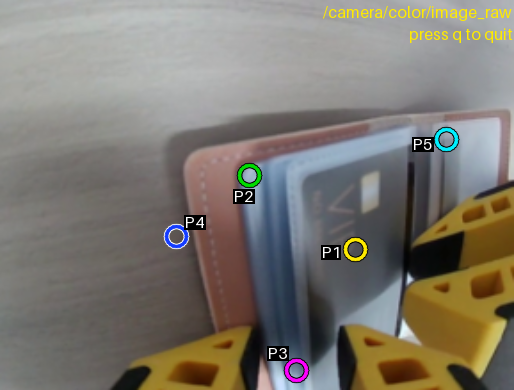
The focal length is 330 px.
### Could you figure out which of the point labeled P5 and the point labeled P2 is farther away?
Of the point labeled P5 and the point labeled P2, the camera is farther from the point labeled P5.

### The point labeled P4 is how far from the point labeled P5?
The Euclidean distance from the point labeled P5 to the point labeled P4 measures 10.2 centimetres.

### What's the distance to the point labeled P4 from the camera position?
In camera coordinates, the point labeled P4 has a depth of 8.1 centimetres.

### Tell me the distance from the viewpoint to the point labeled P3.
The z-distance from the camera to the point labeled P3 is 9.5 centimetres.

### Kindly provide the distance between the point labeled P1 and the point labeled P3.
The distance separating the point labeled P1 and the point labeled P3 is roughly 4.4 centimetres.

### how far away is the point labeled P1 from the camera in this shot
The depth of the point labeled P1 is 9.4 centimetres.

